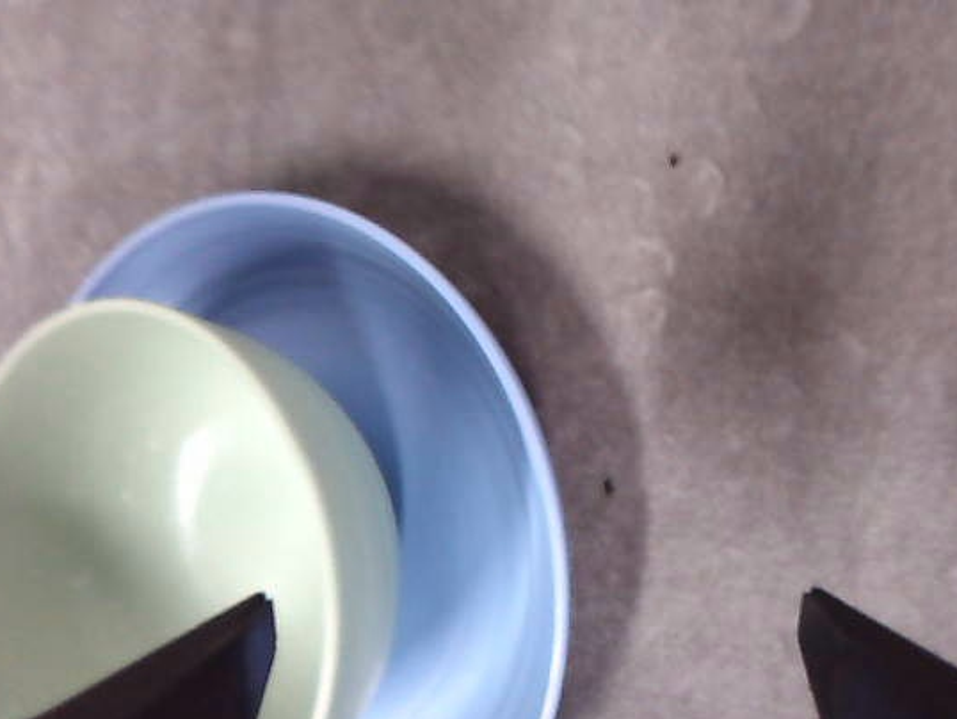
Is the gripper to the left of the bowl at 159,472 in the image? Write 1 for yes and 0 for no.
0

Would moving the gripper 30 centimetres in its pointing direction leave it still before the bowl at 159,472? Write 1 for yes and 0 for no.
0

